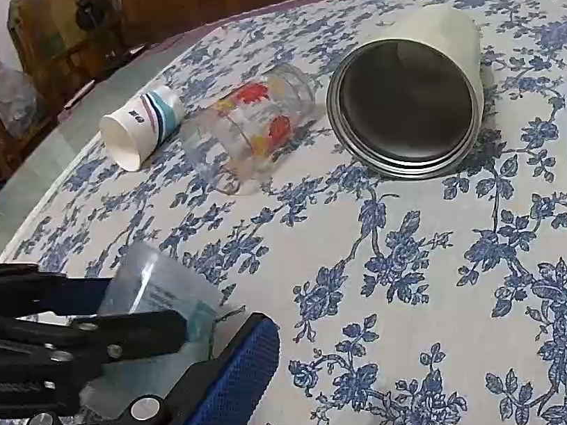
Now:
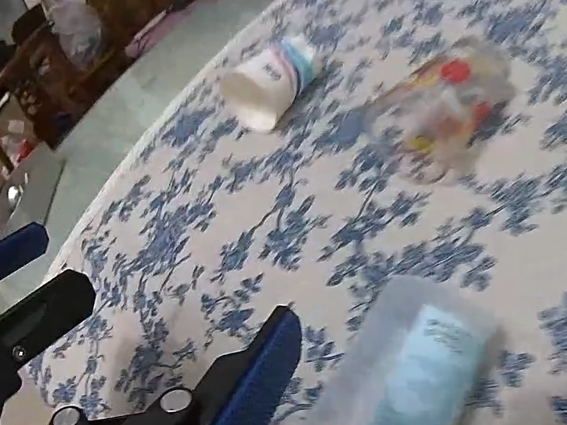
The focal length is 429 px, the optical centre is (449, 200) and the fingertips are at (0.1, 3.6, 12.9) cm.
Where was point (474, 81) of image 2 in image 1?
[269, 100]
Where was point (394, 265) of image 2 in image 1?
[195, 260]
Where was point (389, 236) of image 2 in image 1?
[197, 238]
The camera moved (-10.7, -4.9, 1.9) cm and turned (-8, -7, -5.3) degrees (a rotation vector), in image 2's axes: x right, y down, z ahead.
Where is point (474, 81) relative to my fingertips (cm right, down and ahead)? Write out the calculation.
In image 1: (269, 100)
Lens distortion: too large to triangulate
Estimated depth: about 27.7 cm
Right of the camera: about 1.6 cm
Down from the camera: about -7.9 cm
From the fingertips = (right, down, depth) - fingertips = (1.6, -7.9, 27.7) - (0.1, 3.6, 12.9) = (1.5, -11.5, 14.8) cm
Would the fingertips close on that exact spot? no
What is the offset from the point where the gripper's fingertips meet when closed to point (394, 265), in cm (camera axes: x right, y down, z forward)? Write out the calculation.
In image 1: (195, 260)
Lens distortion: too large to triangulate
Estimated depth: about 25.1 cm
Right of the camera = (x - centre x) * depth / focal length = (394 - 449) * 25.1 / 429 = -3.2 cm
Down from the camera = (y - centre y) * depth / focal length = (265 - 200) * 25.1 / 429 = 3.8 cm
From the fingertips = (right, down, depth) - fingertips = (-3.2, 3.8, 25.1) - (0.1, 3.6, 12.9) = (-3.3, 0.2, 12.2) cm
Would the fingertips close on that exact spot? no
